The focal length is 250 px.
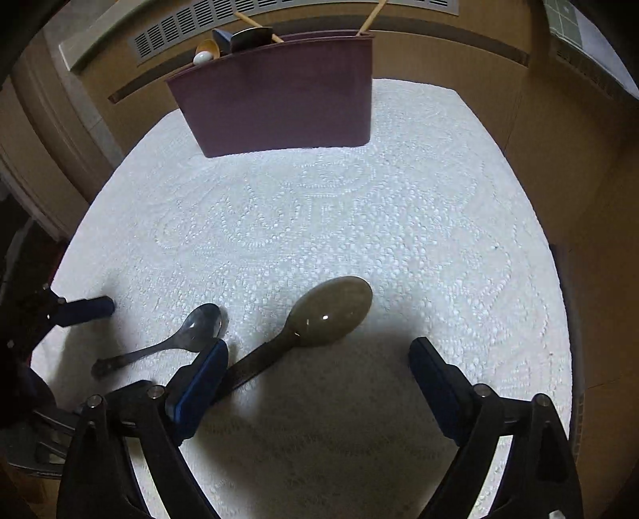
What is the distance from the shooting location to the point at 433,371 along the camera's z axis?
3.28 inches

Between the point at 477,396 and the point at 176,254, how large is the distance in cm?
20.1

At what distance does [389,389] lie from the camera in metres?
0.107

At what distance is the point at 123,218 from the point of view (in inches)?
8.10

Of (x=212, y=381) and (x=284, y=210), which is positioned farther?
(x=284, y=210)

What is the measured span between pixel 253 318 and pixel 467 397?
0.114 metres

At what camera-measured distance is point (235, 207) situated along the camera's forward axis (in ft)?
0.594

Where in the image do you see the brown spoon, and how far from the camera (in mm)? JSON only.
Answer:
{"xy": [330, 306], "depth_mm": 124}

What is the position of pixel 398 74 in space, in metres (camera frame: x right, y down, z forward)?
(0.135, -0.331, 0.298)

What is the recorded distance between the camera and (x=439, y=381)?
78mm

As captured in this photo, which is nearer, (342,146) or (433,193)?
(433,193)

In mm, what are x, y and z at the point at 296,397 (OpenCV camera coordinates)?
(-11, 63, 111)

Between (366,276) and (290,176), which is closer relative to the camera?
(366,276)

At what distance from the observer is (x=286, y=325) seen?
0.419ft

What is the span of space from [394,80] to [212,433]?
0.487 metres

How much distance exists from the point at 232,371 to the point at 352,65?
217 mm

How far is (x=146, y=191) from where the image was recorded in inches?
8.69

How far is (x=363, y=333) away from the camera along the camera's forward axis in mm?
123
